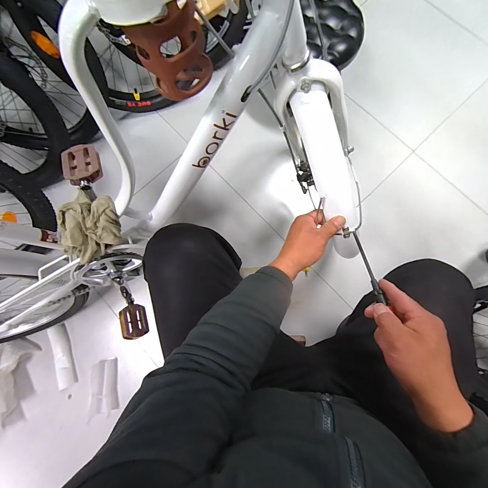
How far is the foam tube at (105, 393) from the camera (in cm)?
78.6
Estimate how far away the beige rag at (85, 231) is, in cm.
45.9
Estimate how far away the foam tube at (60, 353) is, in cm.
78.8
